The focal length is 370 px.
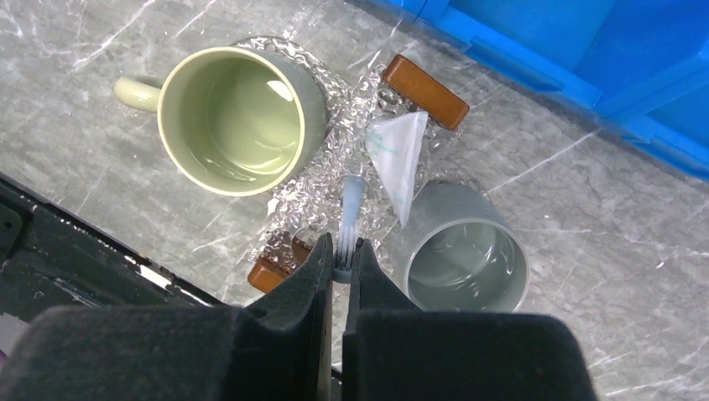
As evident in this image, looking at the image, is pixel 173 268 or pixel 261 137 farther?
pixel 173 268

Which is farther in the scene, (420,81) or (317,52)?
(317,52)

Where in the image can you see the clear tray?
(318, 187)

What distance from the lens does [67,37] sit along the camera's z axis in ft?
0.967

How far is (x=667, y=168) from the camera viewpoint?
32.1 centimetres

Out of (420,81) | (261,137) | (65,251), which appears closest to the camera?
(420,81)

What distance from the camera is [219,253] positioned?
0.346 m

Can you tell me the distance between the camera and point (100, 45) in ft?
0.972

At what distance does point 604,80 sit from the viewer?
10.03 inches

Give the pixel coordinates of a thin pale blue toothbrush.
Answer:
(350, 213)

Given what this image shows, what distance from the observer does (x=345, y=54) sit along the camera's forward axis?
0.297m

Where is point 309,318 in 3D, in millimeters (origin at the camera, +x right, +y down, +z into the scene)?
(-9, 23, 70)

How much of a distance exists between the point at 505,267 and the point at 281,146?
21.0 cm

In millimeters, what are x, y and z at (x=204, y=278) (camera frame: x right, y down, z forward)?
(-145, 75, 352)

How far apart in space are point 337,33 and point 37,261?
13.70 inches

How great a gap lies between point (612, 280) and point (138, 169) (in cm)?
45.8

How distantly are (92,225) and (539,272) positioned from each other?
43.1cm

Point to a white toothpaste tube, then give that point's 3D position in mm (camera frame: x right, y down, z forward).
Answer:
[396,158], at (20, -19, 170)

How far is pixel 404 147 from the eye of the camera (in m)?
0.160

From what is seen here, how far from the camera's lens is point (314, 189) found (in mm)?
324
